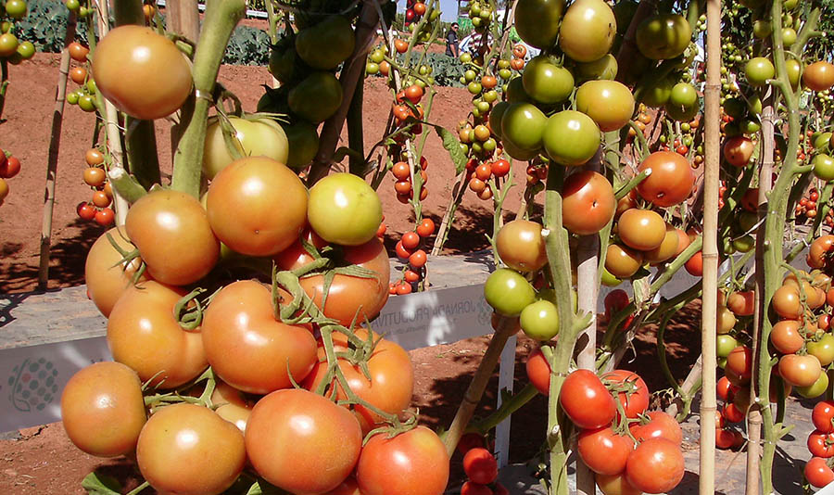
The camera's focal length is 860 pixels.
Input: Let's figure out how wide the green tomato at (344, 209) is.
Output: 5.5 centimetres
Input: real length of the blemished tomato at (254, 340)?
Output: 7.9 centimetres
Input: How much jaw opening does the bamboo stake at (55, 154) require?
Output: 2.6 centimetres
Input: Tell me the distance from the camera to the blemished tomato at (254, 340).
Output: 56.2 centimetres
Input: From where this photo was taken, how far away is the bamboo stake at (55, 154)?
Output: 261.7 centimetres
